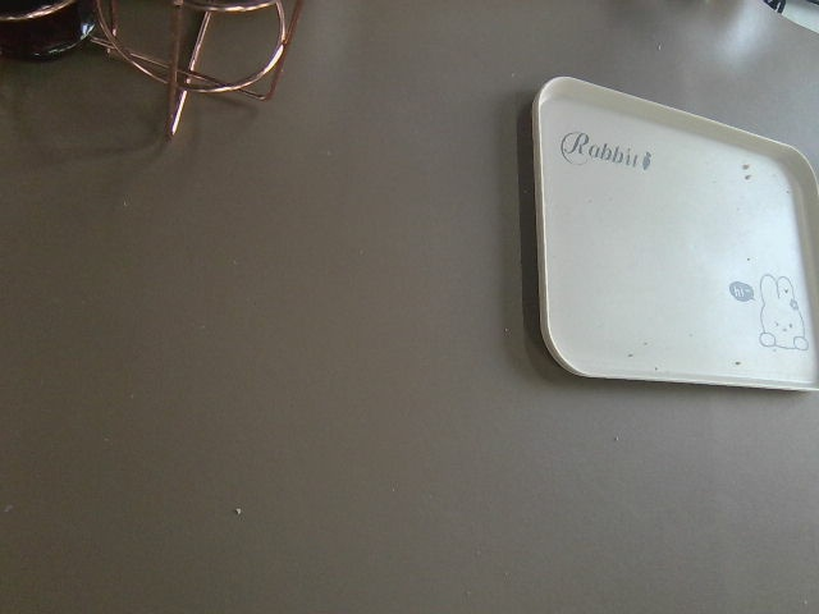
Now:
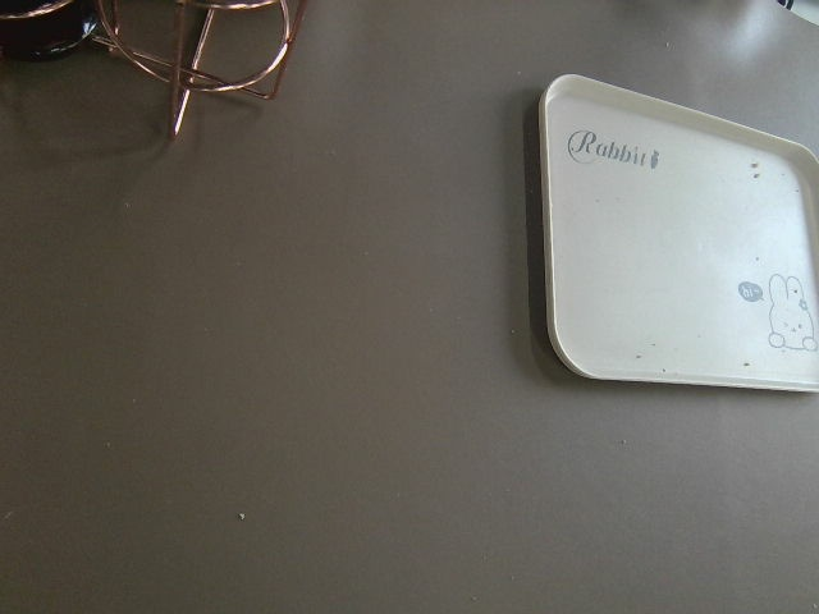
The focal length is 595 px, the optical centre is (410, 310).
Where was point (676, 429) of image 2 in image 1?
[668, 426]
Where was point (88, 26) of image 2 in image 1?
[87, 27]
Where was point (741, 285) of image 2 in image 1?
[732, 285]
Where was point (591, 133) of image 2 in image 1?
[584, 135]
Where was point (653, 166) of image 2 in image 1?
[645, 167]
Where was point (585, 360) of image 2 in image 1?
[578, 358]
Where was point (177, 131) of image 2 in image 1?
[174, 131]
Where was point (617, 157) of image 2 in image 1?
[609, 159]
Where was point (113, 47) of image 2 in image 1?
[111, 49]
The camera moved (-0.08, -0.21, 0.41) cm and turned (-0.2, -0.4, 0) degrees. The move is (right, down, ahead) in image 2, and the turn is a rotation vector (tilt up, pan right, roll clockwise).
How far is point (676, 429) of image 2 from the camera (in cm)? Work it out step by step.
Same point in image 1: (668, 426)
Lens distortion: small
Without the rotation = (668, 426) rotated by (0.2, 0.4, 0) degrees = (673, 424)
Parallax in y = 424 - 429 = -5 px, too small to triangulate
Depth ~ 41.8 cm
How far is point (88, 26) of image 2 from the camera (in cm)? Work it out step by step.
Same point in image 1: (87, 27)
Lens distortion: small
Without the rotation = (87, 27) rotated by (0.2, 0.4, 0) degrees = (92, 26)
Parallax in x = 92 - 88 = 4 px, too small to triangulate
Depth ~ 29.0 cm
